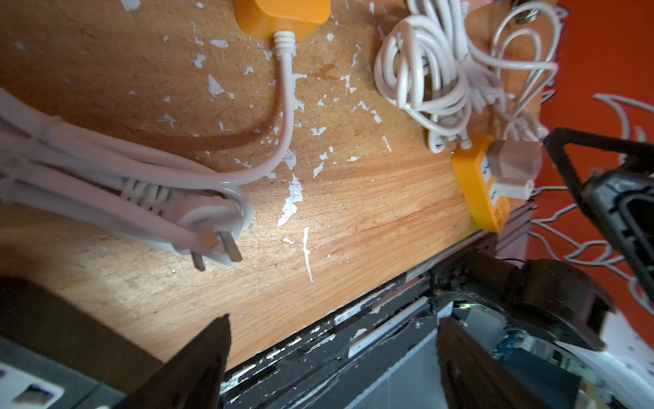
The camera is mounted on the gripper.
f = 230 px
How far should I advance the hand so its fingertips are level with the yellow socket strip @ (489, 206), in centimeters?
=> I'd say 21.0 cm.
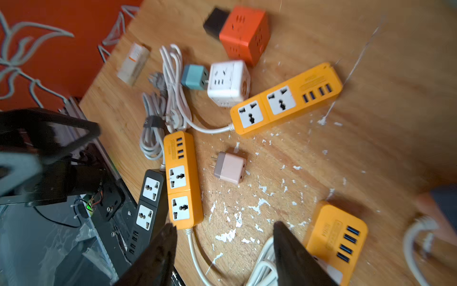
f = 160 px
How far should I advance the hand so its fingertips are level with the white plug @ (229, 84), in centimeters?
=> I'd say 19.5 cm.
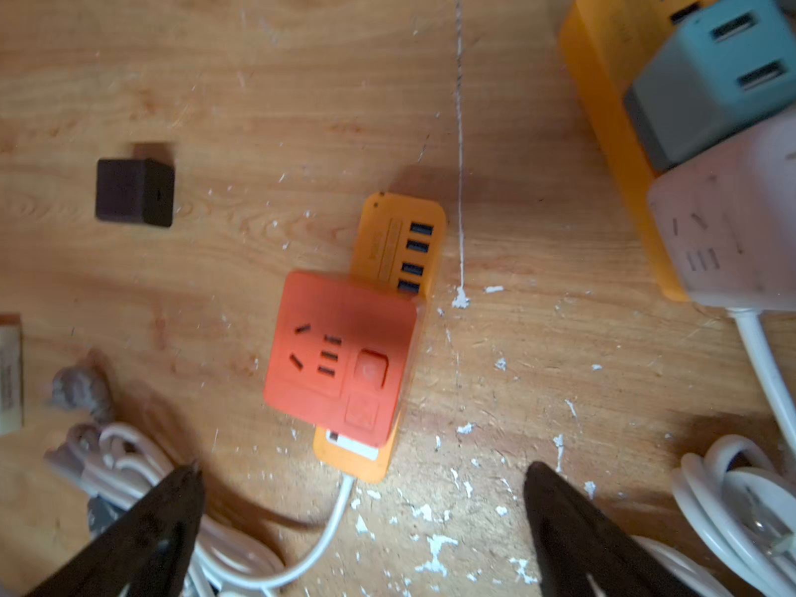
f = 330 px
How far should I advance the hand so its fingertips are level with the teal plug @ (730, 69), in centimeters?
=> I'd say 6.7 cm.
